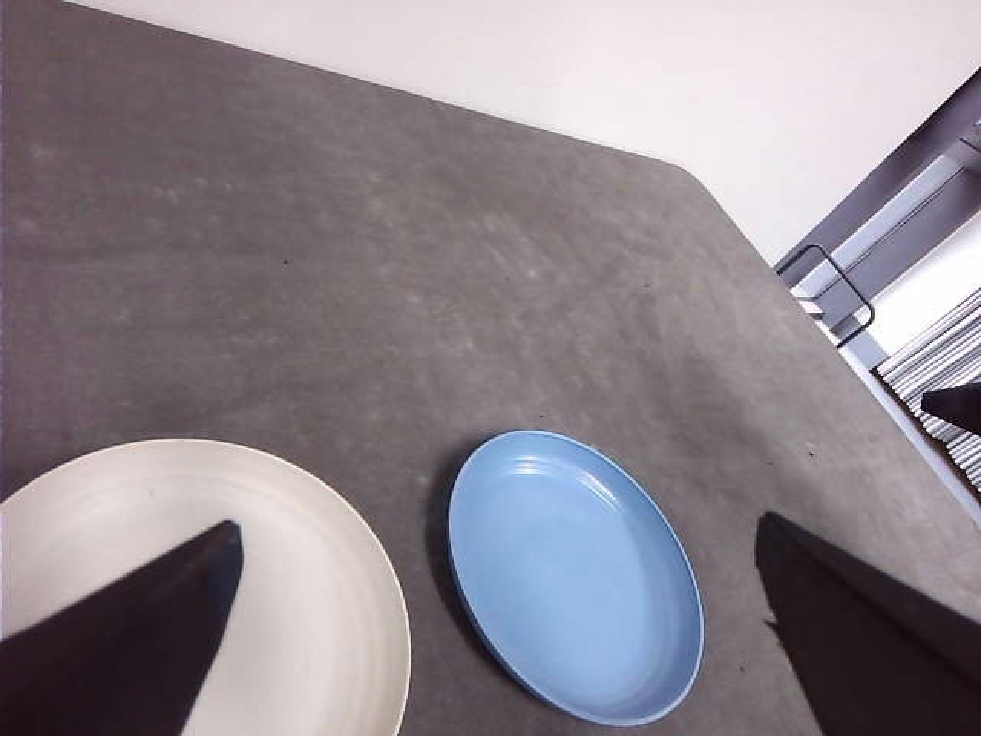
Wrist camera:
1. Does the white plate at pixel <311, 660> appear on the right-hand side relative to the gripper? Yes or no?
no
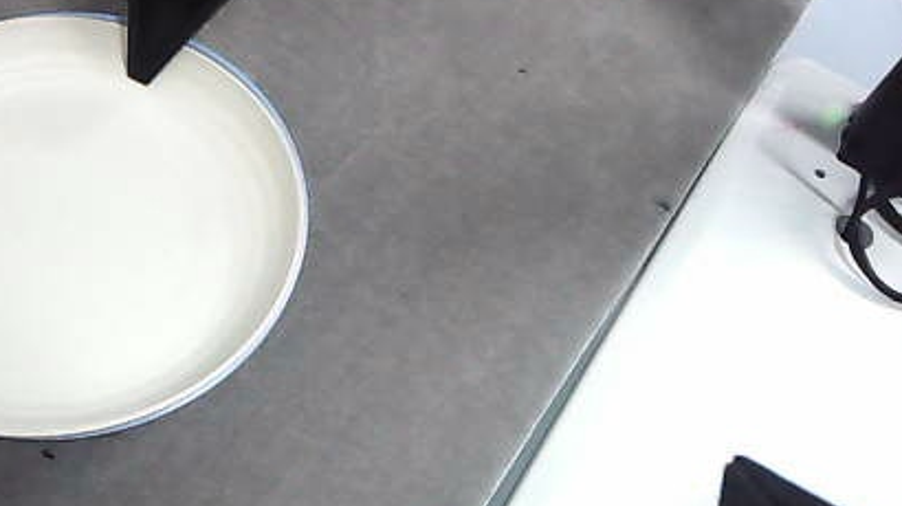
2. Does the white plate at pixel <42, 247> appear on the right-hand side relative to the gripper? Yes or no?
no
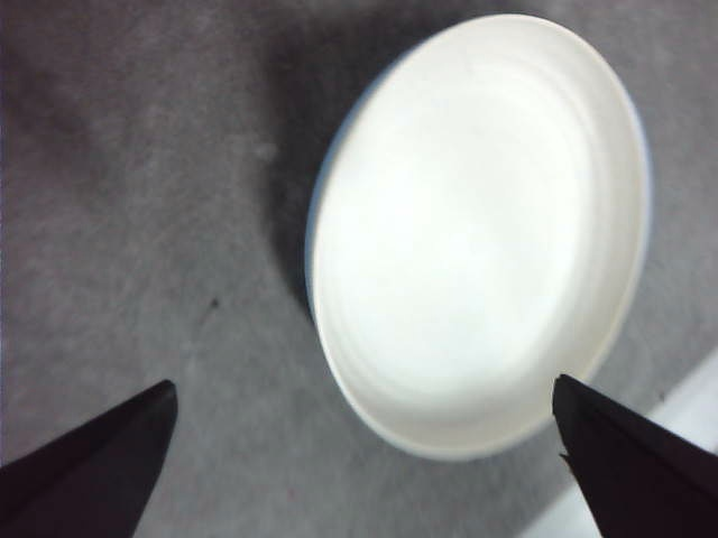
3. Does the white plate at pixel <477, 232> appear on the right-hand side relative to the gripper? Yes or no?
yes
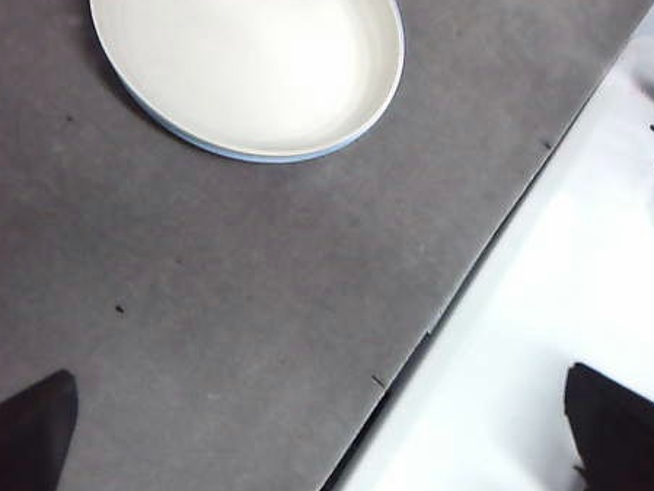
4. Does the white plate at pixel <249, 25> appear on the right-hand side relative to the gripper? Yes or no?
no
